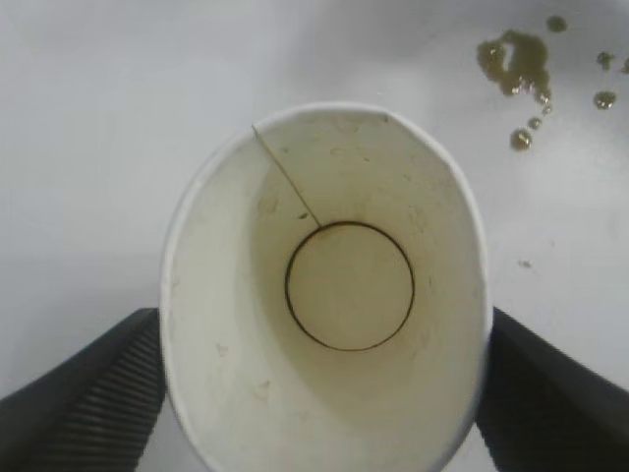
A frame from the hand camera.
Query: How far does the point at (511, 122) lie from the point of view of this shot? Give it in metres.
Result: approx. 0.259 metres
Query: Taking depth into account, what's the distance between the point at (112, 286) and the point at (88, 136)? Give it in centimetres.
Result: approx. 8.2 centimetres
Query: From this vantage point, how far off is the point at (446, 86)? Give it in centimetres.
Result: approx. 26.0 centimetres
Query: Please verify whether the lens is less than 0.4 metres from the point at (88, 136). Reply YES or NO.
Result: YES
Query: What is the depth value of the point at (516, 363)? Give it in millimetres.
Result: approx. 98 millimetres
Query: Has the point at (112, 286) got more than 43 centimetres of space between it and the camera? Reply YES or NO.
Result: NO
